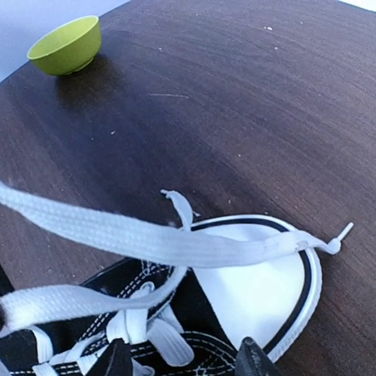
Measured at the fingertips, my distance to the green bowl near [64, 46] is 34.6 centimeters.
